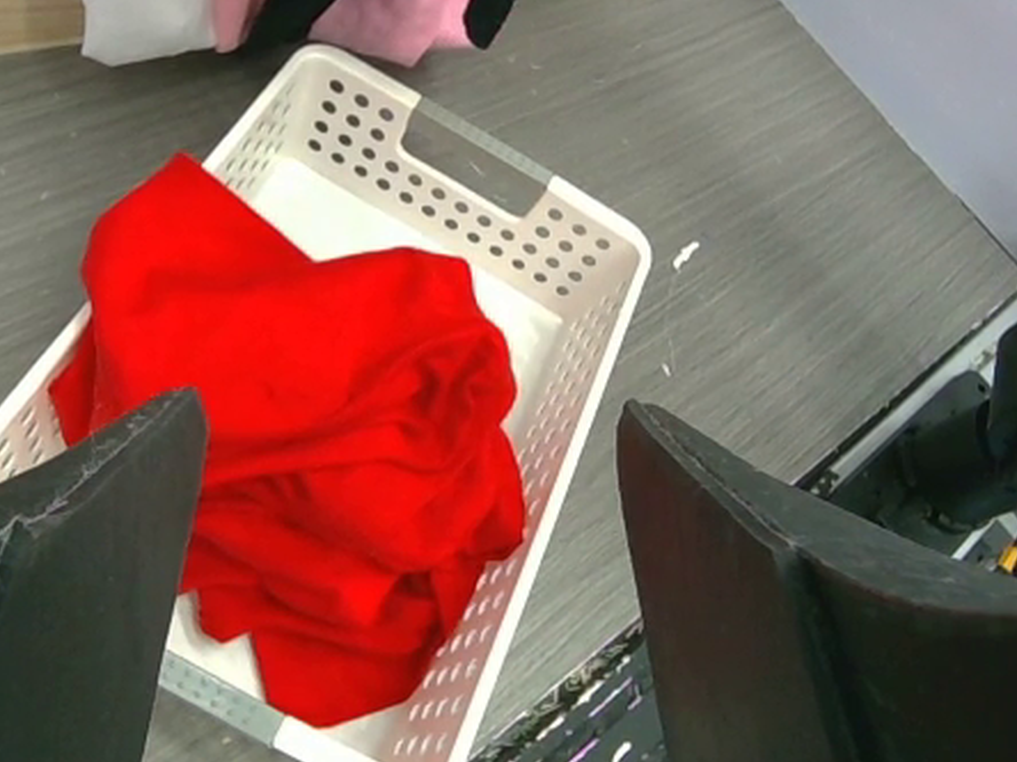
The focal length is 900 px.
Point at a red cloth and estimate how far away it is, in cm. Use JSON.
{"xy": [363, 490], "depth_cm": 32.7}
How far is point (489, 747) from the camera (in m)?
0.41
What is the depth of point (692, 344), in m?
0.55
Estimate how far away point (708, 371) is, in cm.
54.6
